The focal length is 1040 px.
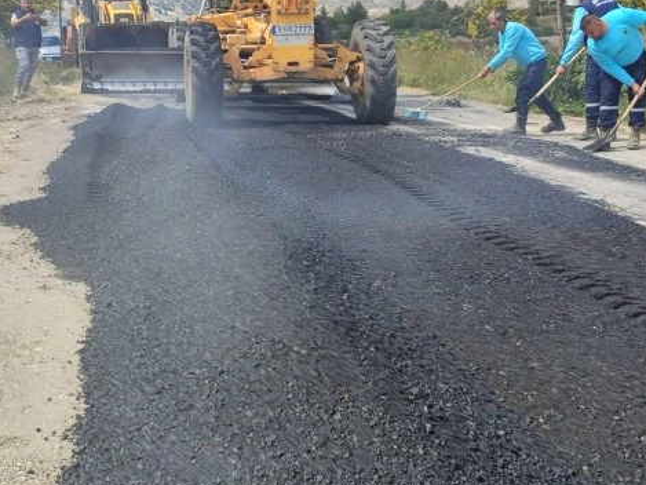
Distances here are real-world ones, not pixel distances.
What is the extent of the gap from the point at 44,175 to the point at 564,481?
21.3 ft

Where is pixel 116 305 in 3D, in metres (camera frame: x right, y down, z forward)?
(-0.97, 0.29, 4.83)

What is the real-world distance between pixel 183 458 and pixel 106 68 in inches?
598

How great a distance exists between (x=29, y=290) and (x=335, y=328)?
1718 millimetres

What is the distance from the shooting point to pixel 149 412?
143 inches

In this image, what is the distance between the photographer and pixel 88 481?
320 cm

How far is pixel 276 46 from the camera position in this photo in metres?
12.1

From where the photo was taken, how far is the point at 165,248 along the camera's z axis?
5.76m

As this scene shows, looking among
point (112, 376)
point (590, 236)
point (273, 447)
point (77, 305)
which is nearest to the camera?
point (273, 447)

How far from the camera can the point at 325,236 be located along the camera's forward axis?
19.7 ft

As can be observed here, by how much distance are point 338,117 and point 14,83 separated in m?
7.68

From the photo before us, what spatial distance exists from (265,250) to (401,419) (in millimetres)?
2278

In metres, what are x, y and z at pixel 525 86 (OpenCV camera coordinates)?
(2.31, -1.78, 11.85)

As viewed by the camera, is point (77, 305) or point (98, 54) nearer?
point (77, 305)

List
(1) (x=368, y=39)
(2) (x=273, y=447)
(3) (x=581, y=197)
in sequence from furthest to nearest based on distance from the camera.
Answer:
(1) (x=368, y=39) → (3) (x=581, y=197) → (2) (x=273, y=447)

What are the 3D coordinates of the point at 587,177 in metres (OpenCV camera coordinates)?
(2.10, -0.52, 8.28)

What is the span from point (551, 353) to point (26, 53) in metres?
14.5

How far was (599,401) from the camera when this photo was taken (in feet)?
11.9

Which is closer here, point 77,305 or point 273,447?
point 273,447

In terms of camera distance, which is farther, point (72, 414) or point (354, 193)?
point (354, 193)

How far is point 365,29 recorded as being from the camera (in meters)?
12.5

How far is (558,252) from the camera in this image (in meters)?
5.64

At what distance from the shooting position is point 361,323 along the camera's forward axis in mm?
4444
